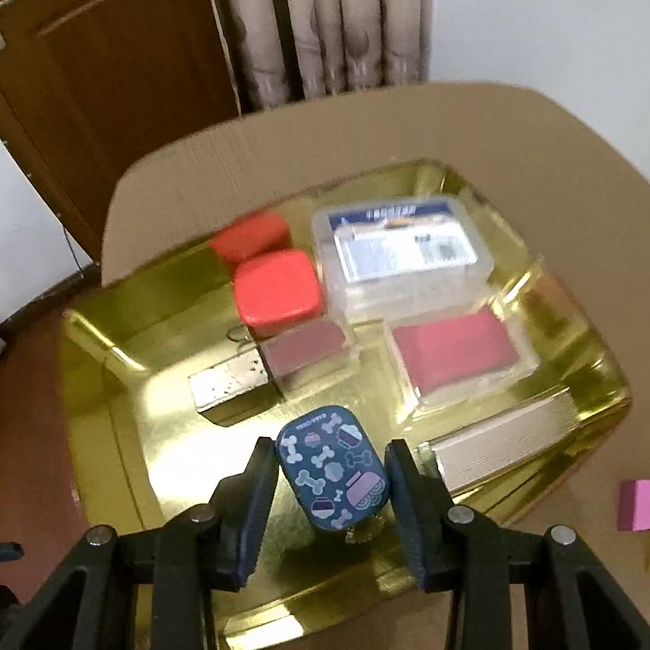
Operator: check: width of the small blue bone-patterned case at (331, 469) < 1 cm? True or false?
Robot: False
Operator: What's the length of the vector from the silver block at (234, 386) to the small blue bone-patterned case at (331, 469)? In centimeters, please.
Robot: Approximately 7.3 cm.
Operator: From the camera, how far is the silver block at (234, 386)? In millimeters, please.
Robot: Looks like 162 mm.
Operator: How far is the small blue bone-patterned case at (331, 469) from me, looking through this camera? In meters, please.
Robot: Somewhere near 0.108 m.
